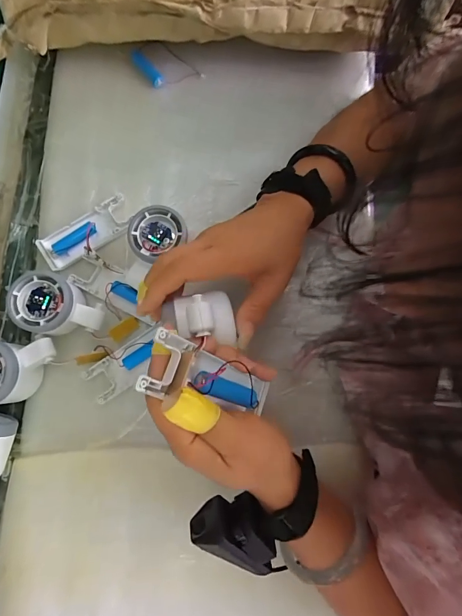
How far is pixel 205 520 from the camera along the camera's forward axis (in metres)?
0.26

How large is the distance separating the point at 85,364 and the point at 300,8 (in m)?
0.41

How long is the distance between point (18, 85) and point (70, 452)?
0.42 m

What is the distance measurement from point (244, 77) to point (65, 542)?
1.750 feet

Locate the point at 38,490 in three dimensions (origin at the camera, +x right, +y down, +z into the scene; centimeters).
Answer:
(-18.7, 17.7, 35.3)

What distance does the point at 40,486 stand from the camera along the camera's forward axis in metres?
0.35

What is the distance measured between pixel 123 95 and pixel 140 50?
5.2cm

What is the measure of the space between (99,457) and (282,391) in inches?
7.67

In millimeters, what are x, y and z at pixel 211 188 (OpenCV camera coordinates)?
(-23, -137, 416)

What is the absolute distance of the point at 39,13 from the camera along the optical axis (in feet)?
1.11

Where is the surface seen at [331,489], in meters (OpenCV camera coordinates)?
(0.096, 0.173, 0.347)

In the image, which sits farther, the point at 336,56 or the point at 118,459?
the point at 336,56

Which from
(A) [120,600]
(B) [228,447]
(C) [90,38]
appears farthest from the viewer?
(C) [90,38]

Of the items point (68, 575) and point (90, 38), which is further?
point (90, 38)

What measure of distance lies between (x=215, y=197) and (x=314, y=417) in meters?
0.26

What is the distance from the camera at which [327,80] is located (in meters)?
0.43

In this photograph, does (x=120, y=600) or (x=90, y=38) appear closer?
(x=120, y=600)

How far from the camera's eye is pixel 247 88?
0.44m

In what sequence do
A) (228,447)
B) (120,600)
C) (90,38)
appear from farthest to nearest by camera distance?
(90,38)
(120,600)
(228,447)

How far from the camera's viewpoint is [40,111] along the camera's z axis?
0.43 meters

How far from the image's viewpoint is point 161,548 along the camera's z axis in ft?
1.15

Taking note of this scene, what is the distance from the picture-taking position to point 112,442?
363 millimetres

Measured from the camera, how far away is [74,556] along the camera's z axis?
340mm
